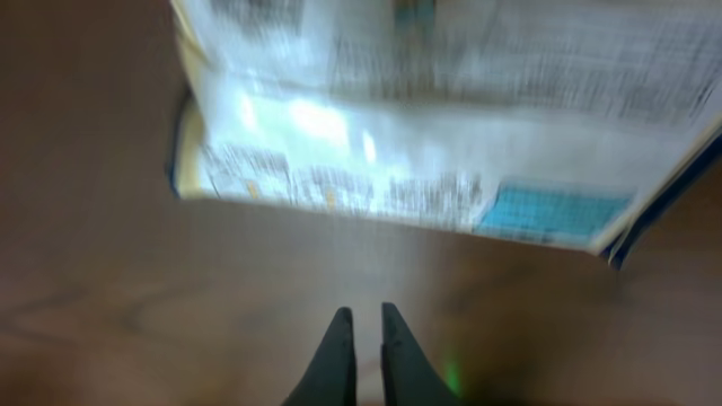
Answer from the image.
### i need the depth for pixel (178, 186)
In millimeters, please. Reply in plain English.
About 190mm from the camera.

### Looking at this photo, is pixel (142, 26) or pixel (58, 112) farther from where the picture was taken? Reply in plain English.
pixel (58, 112)

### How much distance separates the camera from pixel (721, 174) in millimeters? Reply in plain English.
I'd say 178mm.

